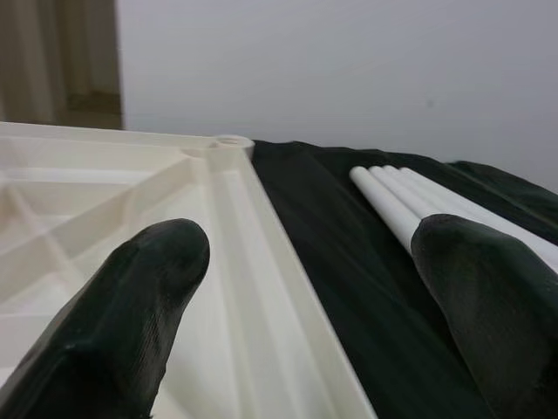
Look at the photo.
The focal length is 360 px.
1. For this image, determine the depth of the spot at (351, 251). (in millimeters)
307 millimeters
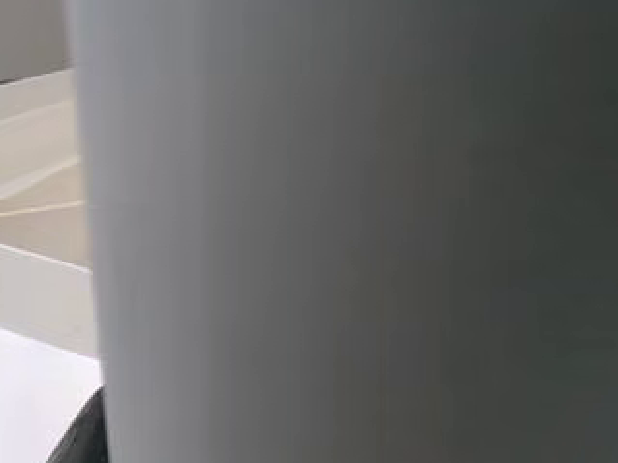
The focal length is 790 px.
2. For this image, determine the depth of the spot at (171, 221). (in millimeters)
54 millimeters
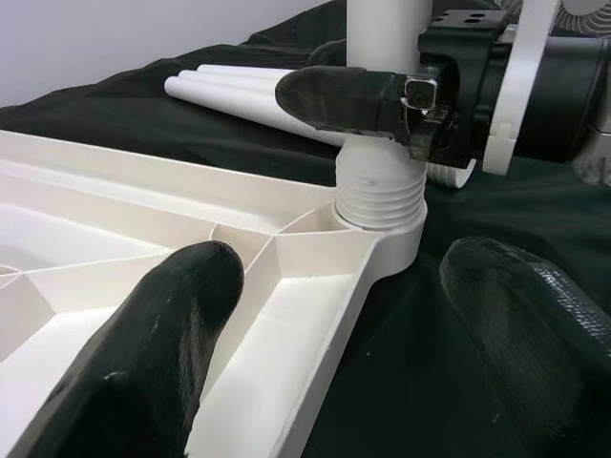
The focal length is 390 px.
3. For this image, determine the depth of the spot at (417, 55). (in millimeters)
167 millimeters
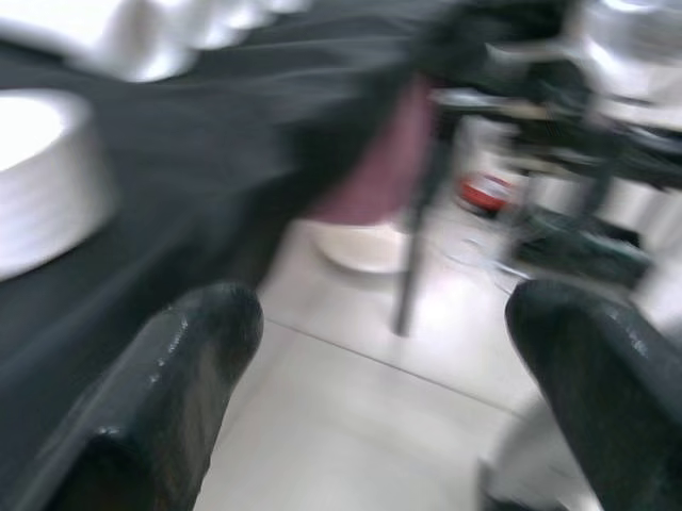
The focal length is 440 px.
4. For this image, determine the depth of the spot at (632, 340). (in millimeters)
67 millimeters
